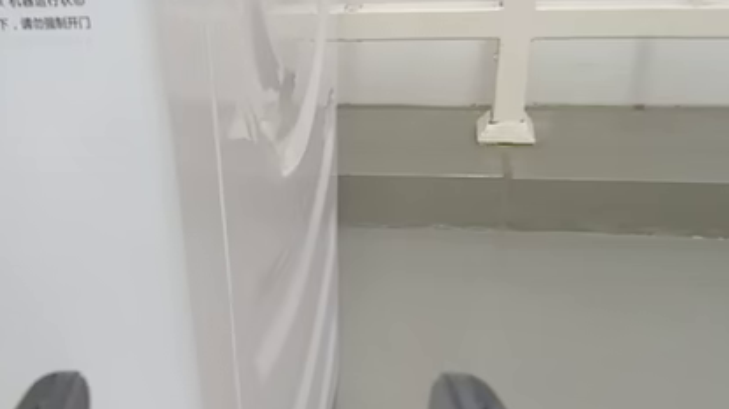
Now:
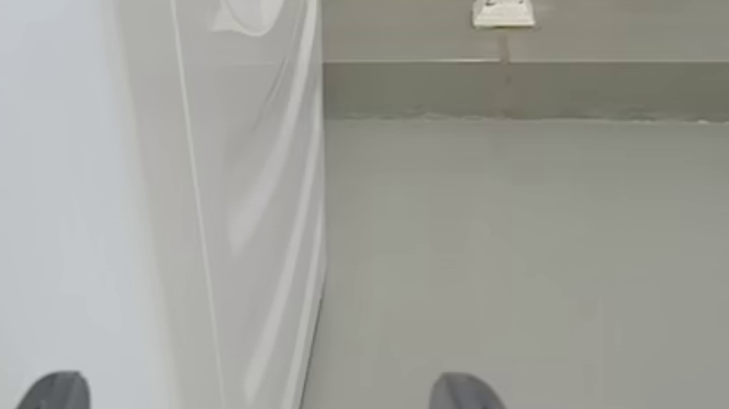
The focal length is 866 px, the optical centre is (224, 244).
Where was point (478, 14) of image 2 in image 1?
[482, 131]
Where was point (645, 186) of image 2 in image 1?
[643, 300]
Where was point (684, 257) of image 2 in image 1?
[680, 371]
